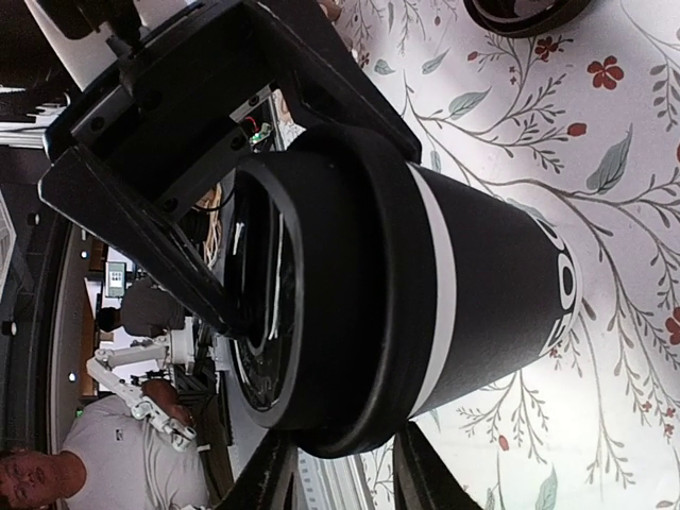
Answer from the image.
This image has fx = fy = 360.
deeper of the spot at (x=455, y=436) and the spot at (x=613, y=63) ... spot at (x=455, y=436)
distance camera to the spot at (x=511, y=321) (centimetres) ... 8.9
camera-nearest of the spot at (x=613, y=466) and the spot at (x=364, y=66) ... spot at (x=613, y=466)
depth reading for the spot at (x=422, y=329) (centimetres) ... 6.5
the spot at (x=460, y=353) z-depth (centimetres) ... 7.6
